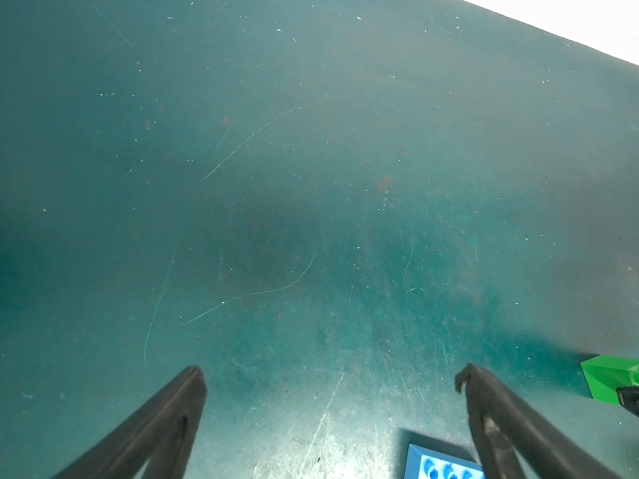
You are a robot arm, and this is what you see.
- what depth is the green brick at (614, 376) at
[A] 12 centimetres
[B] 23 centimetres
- [B] 23 centimetres
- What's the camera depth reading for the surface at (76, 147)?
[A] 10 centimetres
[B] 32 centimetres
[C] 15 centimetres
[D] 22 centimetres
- [D] 22 centimetres
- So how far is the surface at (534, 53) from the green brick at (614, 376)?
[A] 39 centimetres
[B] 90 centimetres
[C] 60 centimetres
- [A] 39 centimetres
